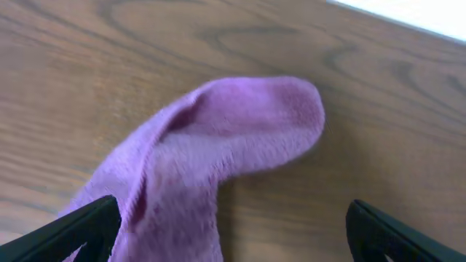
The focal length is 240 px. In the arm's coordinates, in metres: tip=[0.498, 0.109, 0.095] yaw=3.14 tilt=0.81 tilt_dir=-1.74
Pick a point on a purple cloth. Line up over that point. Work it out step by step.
Purple cloth: at (245, 123)
Going straight down, the gripper lands at: (209, 218)
Gap right in the image ≈ 0.030 m
Gap up in the image ≈ 0.083 m
Image right, in the arm's axes = (cos(yaw), sin(yaw)) = (cos(3.14), sin(3.14)) = (-1.000, 0.002)
Image up, in the arm's axes = (-sin(yaw), cos(yaw)) = (-0.002, -1.000)
Move = gap right * image right + gap up * image up = 0.030 * (-1.000, 0.002) + 0.083 * (-0.002, -1.000) = (-0.030, -0.083) m
Target = tip + move = (0.498, 0.109) + (-0.030, -0.083) = (0.468, 0.026) m
Length of the move = sqrt((-0.030)^2 + (-0.083)^2) = 0.088 m
Lined up already (within 0.02 m)? 0.088 >= 0.02, so no
